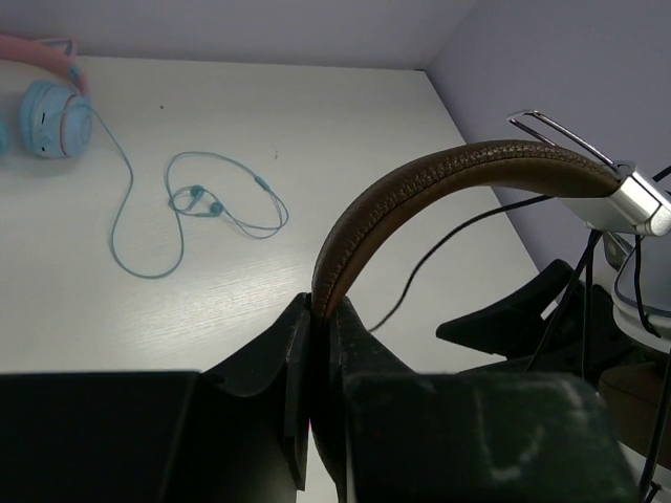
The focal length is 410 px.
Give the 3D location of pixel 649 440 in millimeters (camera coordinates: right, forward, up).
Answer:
(127, 166, -75)

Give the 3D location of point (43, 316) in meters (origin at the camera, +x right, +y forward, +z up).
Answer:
(-0.301, 0.413, -0.061)

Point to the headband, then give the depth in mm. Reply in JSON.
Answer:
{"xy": [440, 183], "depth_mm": 121}

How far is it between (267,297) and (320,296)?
42.1 cm

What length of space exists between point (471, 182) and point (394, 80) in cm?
81.7

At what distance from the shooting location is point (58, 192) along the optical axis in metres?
0.468

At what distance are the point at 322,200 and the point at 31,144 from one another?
367mm

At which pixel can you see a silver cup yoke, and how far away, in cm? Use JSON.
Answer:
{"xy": [639, 204], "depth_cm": 13.7}

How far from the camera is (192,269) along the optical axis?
0.502m

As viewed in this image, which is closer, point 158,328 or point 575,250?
point 158,328

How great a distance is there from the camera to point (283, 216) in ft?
1.950

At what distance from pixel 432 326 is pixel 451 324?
278 mm

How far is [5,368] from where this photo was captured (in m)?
0.384

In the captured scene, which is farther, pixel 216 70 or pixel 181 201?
pixel 216 70

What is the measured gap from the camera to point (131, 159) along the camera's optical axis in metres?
0.525

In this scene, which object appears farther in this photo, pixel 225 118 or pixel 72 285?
pixel 225 118

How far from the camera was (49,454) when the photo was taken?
0.099ft

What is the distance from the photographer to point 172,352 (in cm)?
45.4

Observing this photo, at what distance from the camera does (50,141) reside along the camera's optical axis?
1.425 ft
